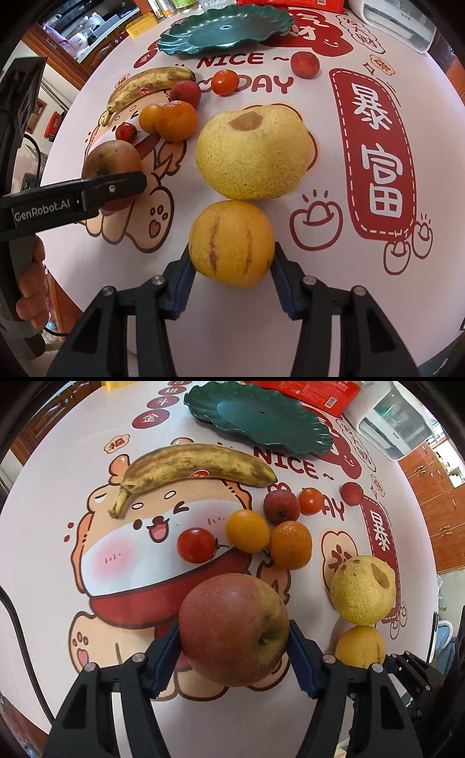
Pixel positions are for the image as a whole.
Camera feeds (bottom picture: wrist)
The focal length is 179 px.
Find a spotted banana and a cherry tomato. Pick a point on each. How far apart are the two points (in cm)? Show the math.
Spotted banana: at (197, 465), depth ≈ 12.8 cm
Cherry tomato: at (196, 544), depth ≈ 12.1 cm
Gap in the image plane ≈ 7.3 cm
Depth gap = 12.8 − 12.1 = 0.7 cm
Total distance = √(gap in the image plane² + depth gap²) = √(7.3² + 0.7²) = 7.3 cm
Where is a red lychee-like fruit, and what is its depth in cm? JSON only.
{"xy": [281, 505], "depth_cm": 13.7}
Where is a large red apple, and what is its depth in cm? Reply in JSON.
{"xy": [232, 628], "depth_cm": 7.7}
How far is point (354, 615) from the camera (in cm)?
12.2
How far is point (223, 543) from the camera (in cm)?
14.9
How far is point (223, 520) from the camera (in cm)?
15.2
